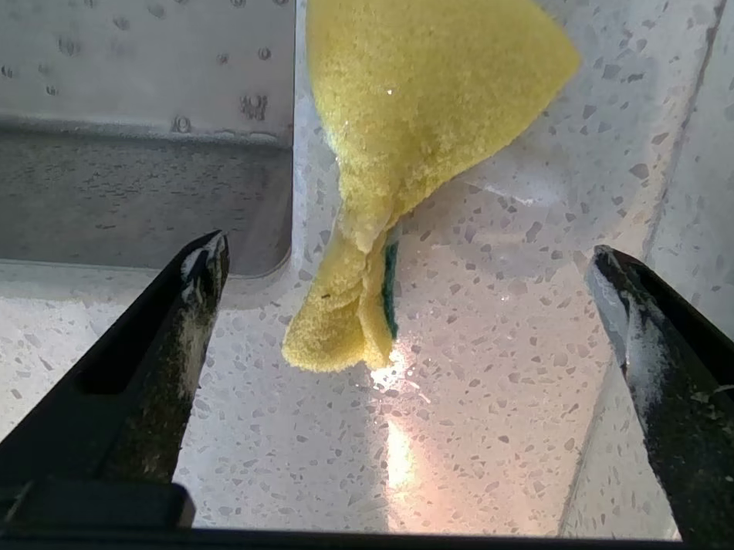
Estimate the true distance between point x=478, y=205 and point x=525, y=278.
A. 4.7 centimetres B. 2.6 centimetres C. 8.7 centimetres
B
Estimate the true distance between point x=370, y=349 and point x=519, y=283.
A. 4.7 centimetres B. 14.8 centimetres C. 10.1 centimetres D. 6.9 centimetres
A
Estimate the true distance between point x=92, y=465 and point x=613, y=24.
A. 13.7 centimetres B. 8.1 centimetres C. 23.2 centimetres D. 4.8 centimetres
A
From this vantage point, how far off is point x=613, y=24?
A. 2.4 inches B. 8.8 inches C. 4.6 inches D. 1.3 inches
C
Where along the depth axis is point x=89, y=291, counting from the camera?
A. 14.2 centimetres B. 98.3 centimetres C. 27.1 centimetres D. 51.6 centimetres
A
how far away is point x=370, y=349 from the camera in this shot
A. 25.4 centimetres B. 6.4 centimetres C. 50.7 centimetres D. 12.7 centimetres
D
